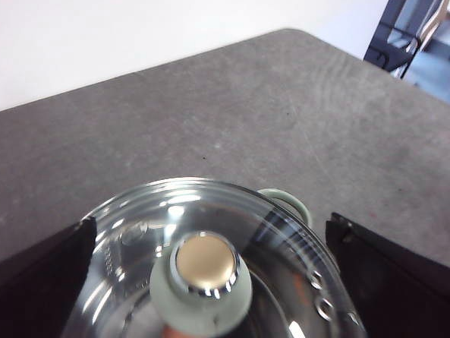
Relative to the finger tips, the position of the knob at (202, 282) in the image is lower.
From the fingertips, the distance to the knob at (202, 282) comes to 10.0cm.
